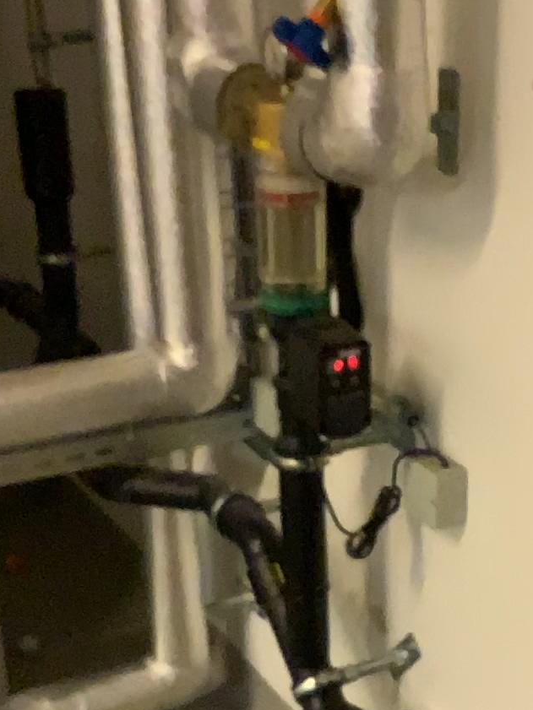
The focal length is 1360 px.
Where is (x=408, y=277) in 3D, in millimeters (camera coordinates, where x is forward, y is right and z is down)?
(1778, 184, -100)

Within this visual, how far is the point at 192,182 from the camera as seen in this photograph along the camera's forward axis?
84.3 inches

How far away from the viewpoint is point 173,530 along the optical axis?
8.15 ft

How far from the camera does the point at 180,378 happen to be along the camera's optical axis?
2.15m

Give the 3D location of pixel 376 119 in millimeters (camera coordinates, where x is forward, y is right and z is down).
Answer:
(1458, 116, -246)

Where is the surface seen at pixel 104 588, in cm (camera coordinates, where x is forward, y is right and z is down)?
(309, -37, 53)

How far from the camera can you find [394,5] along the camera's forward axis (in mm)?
1493

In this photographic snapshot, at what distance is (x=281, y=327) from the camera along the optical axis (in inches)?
66.8

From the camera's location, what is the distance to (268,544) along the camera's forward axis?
1.99 meters

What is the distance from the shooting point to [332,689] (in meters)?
2.05

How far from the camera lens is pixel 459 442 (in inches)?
68.3

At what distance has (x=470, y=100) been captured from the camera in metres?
1.56
